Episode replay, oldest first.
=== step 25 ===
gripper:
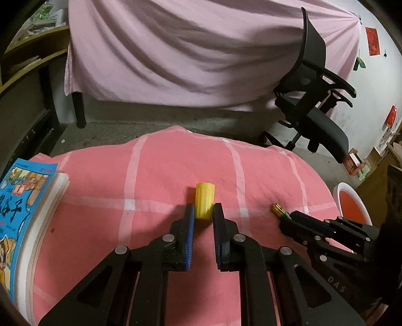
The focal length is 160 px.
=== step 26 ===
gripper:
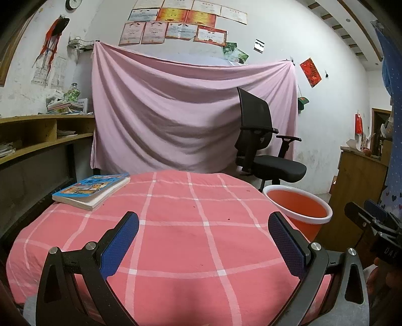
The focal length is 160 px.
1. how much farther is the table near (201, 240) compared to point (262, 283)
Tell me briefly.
Close to 2.9 in.
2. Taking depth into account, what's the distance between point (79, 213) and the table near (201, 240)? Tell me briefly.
About 9.1 in.
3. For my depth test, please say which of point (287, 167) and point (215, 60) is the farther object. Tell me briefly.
Point (215, 60) is farther.
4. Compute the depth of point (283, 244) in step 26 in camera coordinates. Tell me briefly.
Point (283, 244) in step 26 sits about 3.0 in away.
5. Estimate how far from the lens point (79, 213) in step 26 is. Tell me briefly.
Roughly 8.5 in.
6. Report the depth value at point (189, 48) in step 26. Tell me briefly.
I'd say 39.5 in.
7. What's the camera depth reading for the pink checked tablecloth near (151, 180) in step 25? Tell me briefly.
The pink checked tablecloth near (151, 180) in step 25 sits about 5.1 in away.
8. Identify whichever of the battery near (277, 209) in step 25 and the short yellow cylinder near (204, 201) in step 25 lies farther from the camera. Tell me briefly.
That would be the battery.
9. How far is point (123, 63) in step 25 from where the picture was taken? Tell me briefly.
I'd say 21.6 in.
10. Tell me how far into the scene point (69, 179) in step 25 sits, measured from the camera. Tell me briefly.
That's 4.6 in.
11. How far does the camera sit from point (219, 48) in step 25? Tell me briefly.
It's about 23.0 in away.
